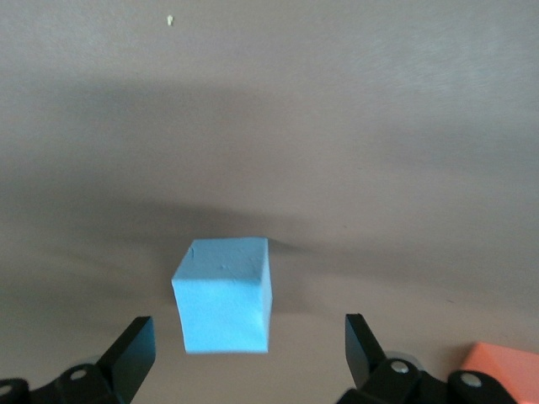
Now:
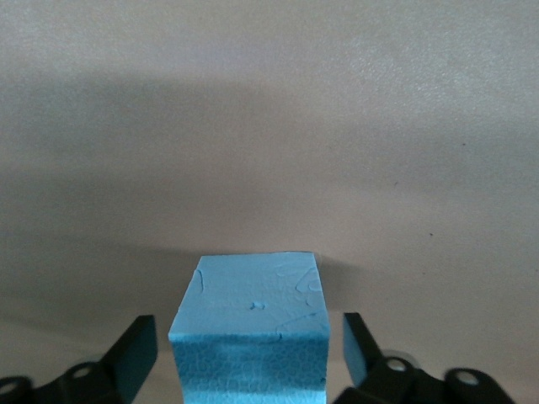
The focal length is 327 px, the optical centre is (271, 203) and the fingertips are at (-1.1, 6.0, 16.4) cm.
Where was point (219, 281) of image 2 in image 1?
[203, 254]
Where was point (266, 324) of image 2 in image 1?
[226, 276]
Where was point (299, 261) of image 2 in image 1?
[255, 242]
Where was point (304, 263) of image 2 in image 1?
[258, 244]
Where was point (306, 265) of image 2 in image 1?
[259, 245]
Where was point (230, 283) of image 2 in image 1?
[210, 255]
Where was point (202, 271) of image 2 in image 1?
[194, 248]
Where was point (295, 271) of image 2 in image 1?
[251, 248]
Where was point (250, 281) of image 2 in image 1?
[222, 254]
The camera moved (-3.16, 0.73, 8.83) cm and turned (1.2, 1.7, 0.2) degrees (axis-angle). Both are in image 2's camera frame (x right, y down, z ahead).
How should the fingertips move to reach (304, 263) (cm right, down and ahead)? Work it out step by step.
Same point in image 1: (258, 244)
Lens distortion: small
Without the rotation = (258, 244) rotated by (-1.2, -1.7, -0.2) degrees = (248, 251)
Parallax in x = 248 - 304 = -56 px
Pixels from centre = 248 - 271 = -23 px
Depth = (focal length × move right - pixels from centre × move ahead) / parallax = (327 × (-3.16) - (-23) × 8.83) / (-56) = (-1033.32 - (-203.09)) / (-56) = -830.23 / (-56) = 14.8 cm
Right of the camera = (x - centre x) × depth / focal length = (304 - 271) × 14.8 / 327 = 1.5 cm
Down from the camera = (y - centre y) × depth / focal length = (263 - 203) × 14.8 / 327 = 2.7 cm
Offset = (right, down, depth) - fingertips = (1.5, 2.7, 14.8) - (-1.1, 6.0, 16.4) = (2.6, -3.3, -1.6) cm
If I closed now, would that point be between the fingertips? no
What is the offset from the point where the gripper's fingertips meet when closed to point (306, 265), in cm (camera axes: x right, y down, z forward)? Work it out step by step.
Same point in image 1: (259, 245)
Lens distortion: small
Without the rotation = (259, 245) rotated by (-1.2, -1.7, -0.2) degrees = (249, 252)
Parallax in x = 249 - 306 = -57 px
Pixels from centre = 249 - 271 = -22 px
Depth = (focal length × move right - pixels from centre × move ahead) / parallax = (327 × (-3.16) - (-22) × 8.83) / (-57) = (-1033.32 - (-194.26)) / (-57) = -839.06 / (-57) = 14.7 cm
Right of the camera = (x - centre x) × depth / focal length = (306 - 271) × 14.7 / 327 = 1.6 cm
Down from the camera = (y - centre y) × depth / focal length = (265 - 203) × 14.7 / 327 = 2.8 cm
Offset = (right, down, depth) - fingertips = (1.6, 2.8, 14.7) - (-1.1, 6.0, 16.4) = (2.7, -3.2, -1.7) cm
If I closed now, would that point be between the fingertips? no
